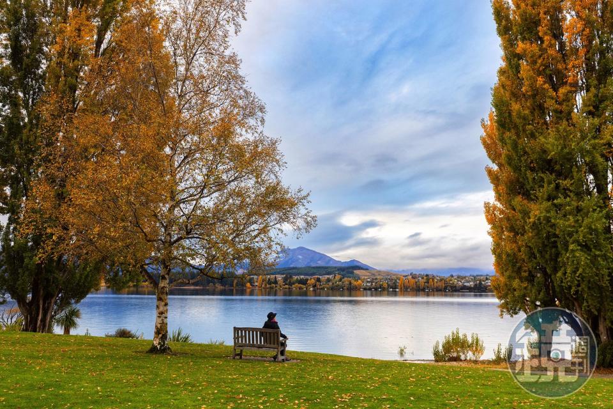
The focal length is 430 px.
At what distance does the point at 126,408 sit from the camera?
25.6 feet

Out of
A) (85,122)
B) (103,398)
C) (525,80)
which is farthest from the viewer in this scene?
(525,80)

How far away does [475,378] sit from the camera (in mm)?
12539

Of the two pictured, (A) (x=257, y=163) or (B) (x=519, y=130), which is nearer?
(A) (x=257, y=163)

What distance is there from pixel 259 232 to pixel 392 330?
36502 millimetres

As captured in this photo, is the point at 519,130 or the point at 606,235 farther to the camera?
the point at 519,130

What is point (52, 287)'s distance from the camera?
74.8ft

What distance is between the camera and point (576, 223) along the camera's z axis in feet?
53.7

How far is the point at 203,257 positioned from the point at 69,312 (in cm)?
1545

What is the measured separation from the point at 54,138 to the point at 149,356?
11387 mm

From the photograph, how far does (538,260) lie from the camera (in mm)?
18047

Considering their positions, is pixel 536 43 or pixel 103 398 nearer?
pixel 103 398

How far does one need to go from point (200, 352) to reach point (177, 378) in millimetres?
6251

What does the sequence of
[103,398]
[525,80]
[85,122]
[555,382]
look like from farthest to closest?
1. [525,80]
2. [85,122]
3. [555,382]
4. [103,398]

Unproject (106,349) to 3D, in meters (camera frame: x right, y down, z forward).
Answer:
(-7.39, 5.36, 15.77)

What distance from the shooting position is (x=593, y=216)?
1602cm

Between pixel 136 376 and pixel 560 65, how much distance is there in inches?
793

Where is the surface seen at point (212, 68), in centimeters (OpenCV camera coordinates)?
(-371, -541, 1697)

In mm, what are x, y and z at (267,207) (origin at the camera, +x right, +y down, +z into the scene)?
(-1366, 102, 15117)

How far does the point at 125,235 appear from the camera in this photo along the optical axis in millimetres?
13906

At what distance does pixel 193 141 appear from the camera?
15.1m

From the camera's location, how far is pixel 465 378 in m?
12.5

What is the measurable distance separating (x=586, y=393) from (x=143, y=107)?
1647 centimetres
